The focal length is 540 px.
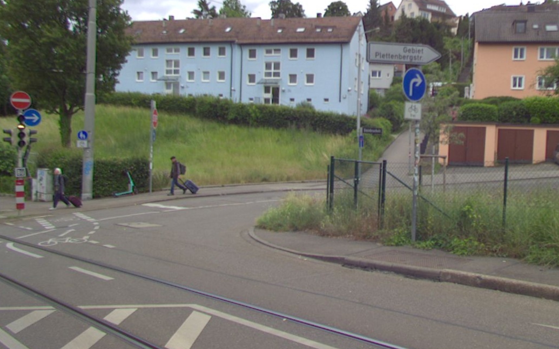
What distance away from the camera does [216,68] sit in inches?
2461

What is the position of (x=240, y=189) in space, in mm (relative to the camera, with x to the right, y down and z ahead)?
(-1821, 694, 25800)

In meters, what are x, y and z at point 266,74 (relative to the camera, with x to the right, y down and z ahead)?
(-1.38, -10.99, 61.24)

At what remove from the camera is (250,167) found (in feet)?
99.3

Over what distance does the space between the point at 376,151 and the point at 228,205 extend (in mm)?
22023

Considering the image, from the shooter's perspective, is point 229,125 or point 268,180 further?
point 229,125

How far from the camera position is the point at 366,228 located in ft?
36.2

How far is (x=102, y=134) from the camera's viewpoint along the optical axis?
46.2 metres

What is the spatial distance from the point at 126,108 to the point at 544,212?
155ft

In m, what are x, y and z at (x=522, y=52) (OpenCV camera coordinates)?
(23.70, -11.66, 50.50)

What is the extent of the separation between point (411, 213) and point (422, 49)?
305cm

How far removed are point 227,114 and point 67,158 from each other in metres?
23.7

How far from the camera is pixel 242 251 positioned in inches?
405

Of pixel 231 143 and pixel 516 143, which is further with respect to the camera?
pixel 231 143

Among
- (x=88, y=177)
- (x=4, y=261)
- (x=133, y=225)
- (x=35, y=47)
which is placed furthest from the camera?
(x=35, y=47)

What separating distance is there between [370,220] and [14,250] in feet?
23.6

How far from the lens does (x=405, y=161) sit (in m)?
37.4

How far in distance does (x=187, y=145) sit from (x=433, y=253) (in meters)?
33.7

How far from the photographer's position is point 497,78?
5133 cm

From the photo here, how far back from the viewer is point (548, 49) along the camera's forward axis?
50.1m

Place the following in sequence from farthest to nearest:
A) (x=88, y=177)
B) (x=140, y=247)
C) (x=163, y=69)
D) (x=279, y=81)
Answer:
(x=163, y=69) > (x=279, y=81) > (x=88, y=177) > (x=140, y=247)

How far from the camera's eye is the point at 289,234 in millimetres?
12154
